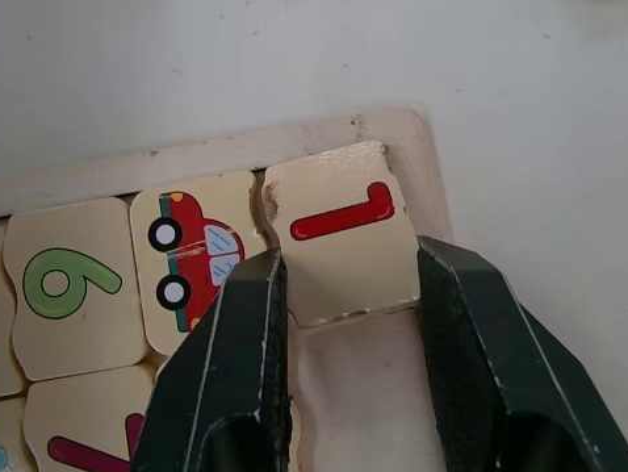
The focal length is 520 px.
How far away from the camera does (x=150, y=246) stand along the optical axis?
0.356ft

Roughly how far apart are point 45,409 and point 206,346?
6.0cm

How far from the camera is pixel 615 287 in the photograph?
0.111 meters

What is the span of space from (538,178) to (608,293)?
0.093ft

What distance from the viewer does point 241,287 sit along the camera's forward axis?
0.082 meters

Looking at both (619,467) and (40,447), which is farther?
(40,447)

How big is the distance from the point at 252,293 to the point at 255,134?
0.148ft

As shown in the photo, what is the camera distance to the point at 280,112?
0.114m

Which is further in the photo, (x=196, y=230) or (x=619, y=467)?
(x=196, y=230)

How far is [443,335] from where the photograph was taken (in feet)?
0.278

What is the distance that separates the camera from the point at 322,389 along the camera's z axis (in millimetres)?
106

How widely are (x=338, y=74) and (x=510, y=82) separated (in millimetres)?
38

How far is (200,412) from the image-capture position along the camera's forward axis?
6.1cm

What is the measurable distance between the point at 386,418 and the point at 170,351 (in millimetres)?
46

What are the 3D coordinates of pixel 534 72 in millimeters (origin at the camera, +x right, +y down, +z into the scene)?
(48, -36, 114)

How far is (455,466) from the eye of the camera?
0.256 feet

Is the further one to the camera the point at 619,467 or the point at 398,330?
the point at 398,330

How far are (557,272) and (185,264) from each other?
0.258ft

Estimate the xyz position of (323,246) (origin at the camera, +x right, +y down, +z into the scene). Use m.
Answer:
(0.002, 0.002, 0.102)

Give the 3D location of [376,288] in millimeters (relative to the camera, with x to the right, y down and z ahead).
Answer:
(12, 10, 100)

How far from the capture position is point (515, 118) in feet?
0.373
